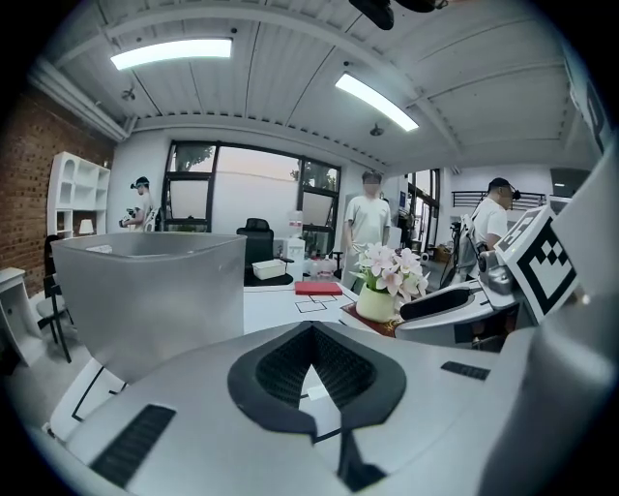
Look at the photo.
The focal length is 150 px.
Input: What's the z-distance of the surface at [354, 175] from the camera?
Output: 10.1 feet.
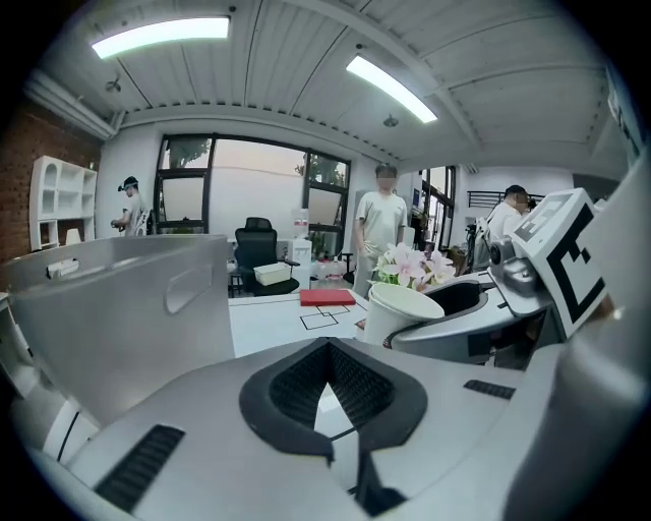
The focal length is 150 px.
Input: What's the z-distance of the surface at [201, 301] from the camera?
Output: 0.4 feet.
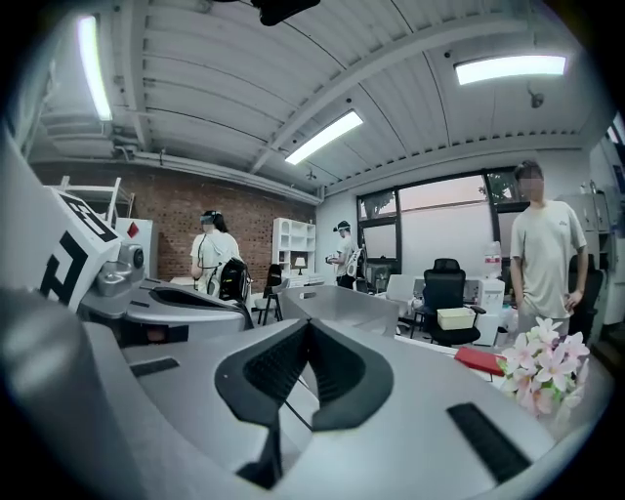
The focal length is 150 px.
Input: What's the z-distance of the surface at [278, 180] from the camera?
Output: 10.4 feet.
